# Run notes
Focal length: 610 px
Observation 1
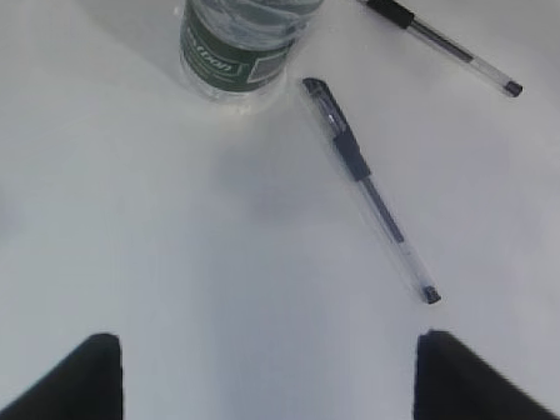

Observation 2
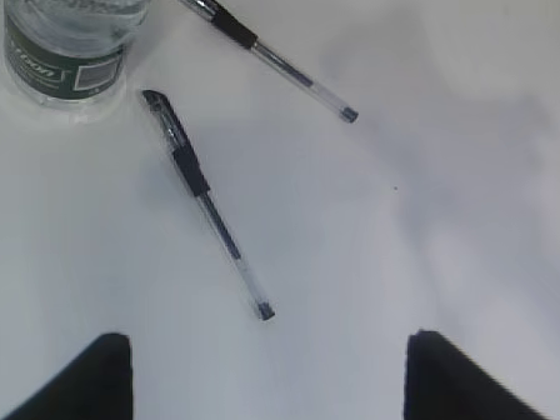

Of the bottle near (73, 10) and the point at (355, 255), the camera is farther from the point at (355, 255).
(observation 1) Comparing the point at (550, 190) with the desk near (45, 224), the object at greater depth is the point at (550, 190).
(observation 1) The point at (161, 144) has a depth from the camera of 34 centimeters.
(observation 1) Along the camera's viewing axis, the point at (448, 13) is 40 centimeters out.
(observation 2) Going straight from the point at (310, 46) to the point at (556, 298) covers 25 centimeters.
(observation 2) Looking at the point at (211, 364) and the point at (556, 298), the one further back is the point at (556, 298).
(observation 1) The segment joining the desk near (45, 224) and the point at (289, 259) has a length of 13 centimeters.
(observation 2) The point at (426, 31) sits 45 centimeters from the camera.
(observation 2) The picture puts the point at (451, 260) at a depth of 42 centimeters.
